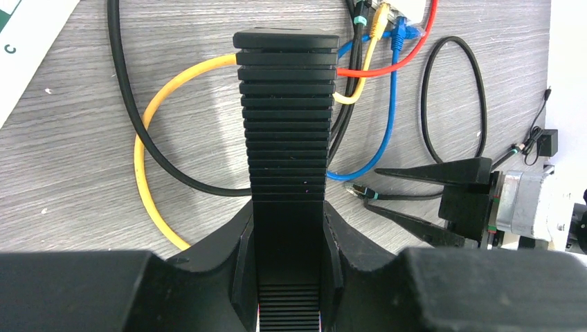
Which is nearer to the camera, would you say: point (290, 198) or point (566, 61)?
Options: point (290, 198) | point (566, 61)
point (290, 198)
Which is nearer to the camera, would you say: point (536, 132) or point (31, 123)?
Options: point (31, 123) | point (536, 132)
point (31, 123)
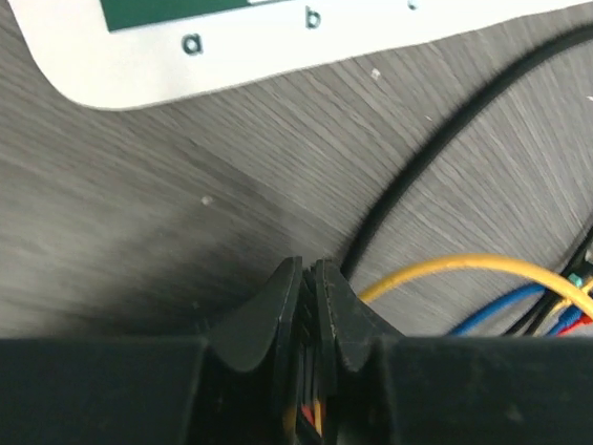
Which is nearer to the camera, would you say: point (183, 238) or point (511, 175)?
Options: point (183, 238) | point (511, 175)
point (183, 238)
Which is nearer to the camera, would you say: point (505, 76) or point (40, 247)?
Options: point (40, 247) | point (505, 76)
point (40, 247)
